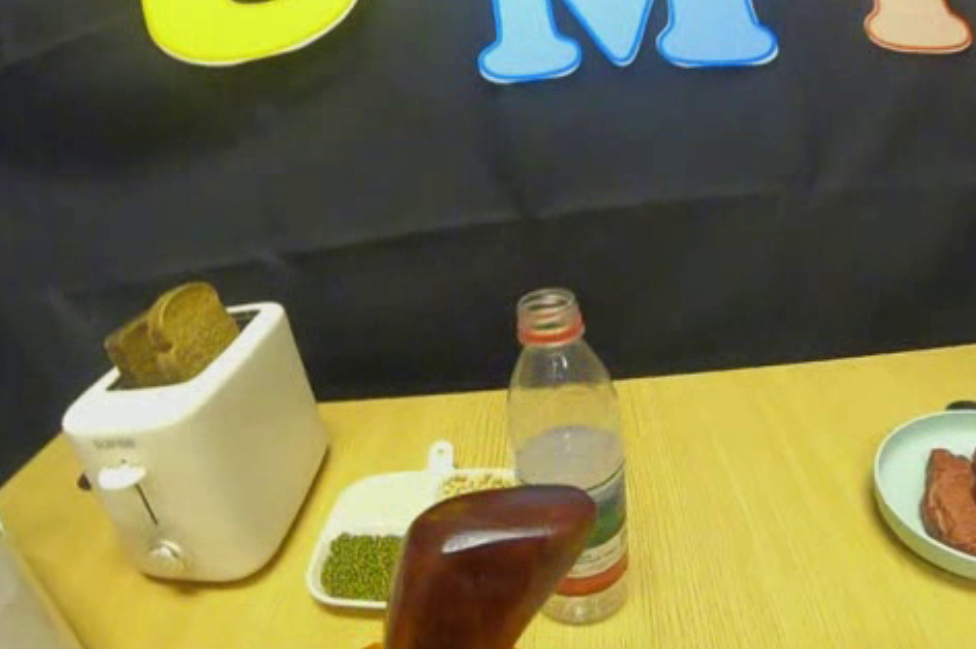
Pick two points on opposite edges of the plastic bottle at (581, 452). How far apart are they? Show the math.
Real size ≈ 5.7 cm
Edge pixels: (514, 459), (623, 449)
Apparent size = √((623 - 514)² + (459 - 449)²) = 109 px
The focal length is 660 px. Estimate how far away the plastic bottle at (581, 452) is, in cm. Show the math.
Distance from the camera = focal length × real size / apparent size = 660 × 5.7 / 109 = 34.5 cm
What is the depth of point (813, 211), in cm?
68.1
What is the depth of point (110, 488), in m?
0.405
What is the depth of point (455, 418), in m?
0.680
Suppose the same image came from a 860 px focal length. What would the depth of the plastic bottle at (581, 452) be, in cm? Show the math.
Distance from the camera = focal length × real size / apparent size = 860 × 5.7 / 109 = 45.0 cm
